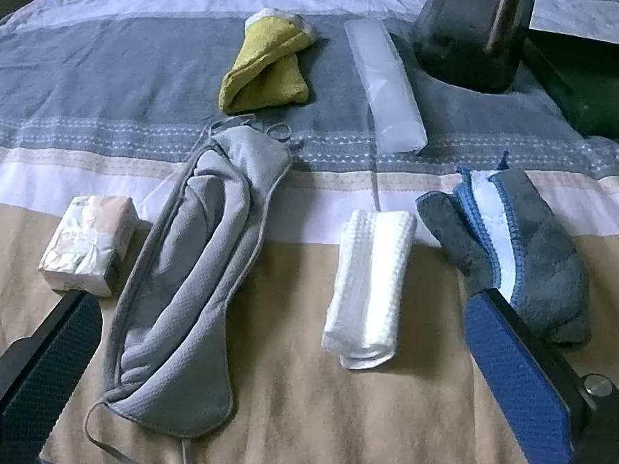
- breadth of the white waffle cloth: 3.8 centimetres.
- closer: the yellow towel or the white waffle cloth: The white waffle cloth.
